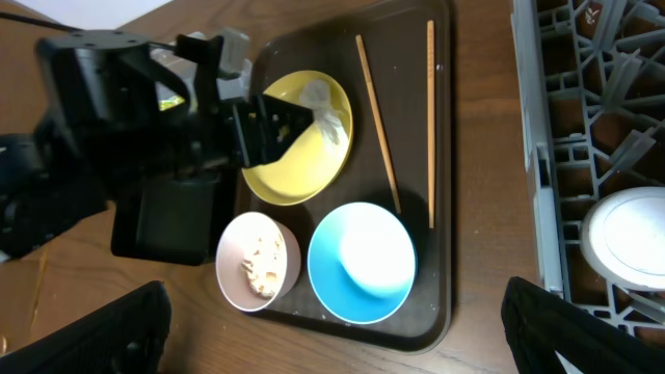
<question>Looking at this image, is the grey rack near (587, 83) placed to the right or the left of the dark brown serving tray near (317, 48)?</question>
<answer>right</answer>
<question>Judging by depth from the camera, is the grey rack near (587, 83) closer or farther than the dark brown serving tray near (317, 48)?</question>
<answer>closer</answer>
